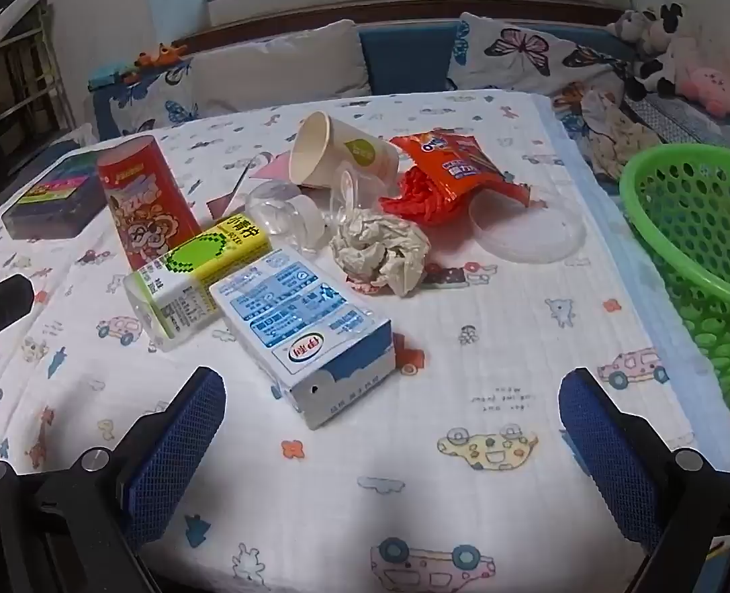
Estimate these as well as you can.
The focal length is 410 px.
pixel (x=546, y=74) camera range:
105.4 cm
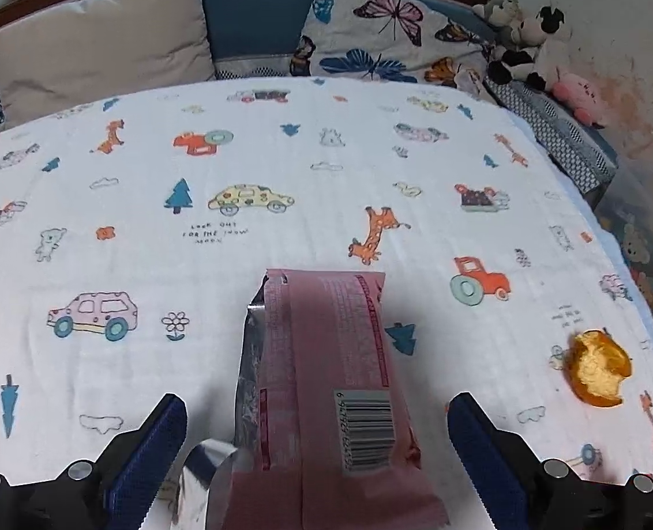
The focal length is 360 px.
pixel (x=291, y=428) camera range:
10.4 cm
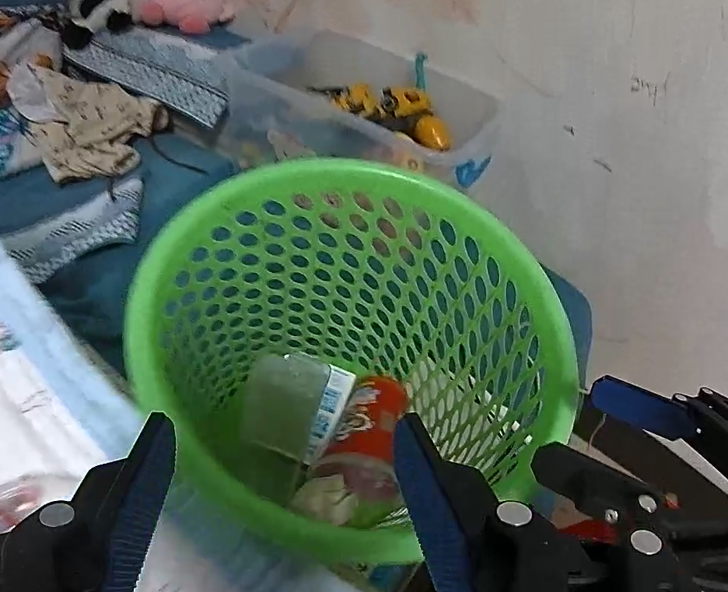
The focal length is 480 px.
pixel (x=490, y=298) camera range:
35.2 cm
